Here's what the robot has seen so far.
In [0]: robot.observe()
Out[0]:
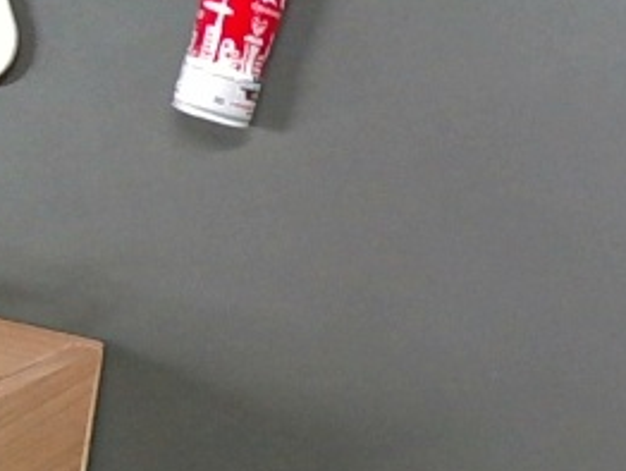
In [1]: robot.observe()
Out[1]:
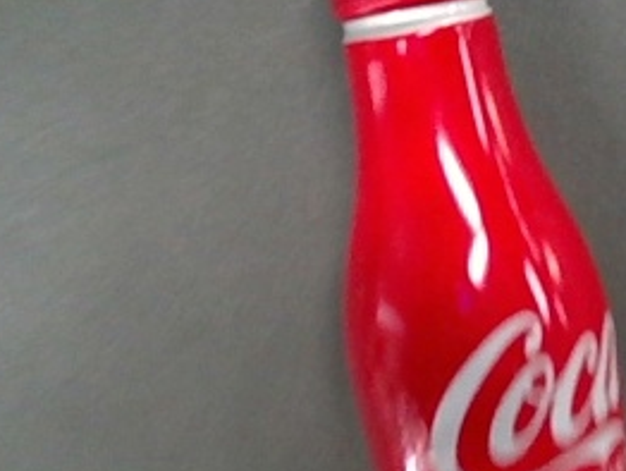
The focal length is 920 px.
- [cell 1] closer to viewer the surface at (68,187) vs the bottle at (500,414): the bottle at (500,414)
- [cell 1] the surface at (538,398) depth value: 15.0 centimetres
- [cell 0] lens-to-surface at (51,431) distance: 64.9 centimetres
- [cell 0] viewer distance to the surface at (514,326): 64.6 centimetres
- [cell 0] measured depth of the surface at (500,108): 63.5 centimetres
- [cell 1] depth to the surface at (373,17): 15.5 centimetres
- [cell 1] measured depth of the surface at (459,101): 15.2 centimetres
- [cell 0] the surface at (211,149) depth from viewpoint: 67.6 centimetres
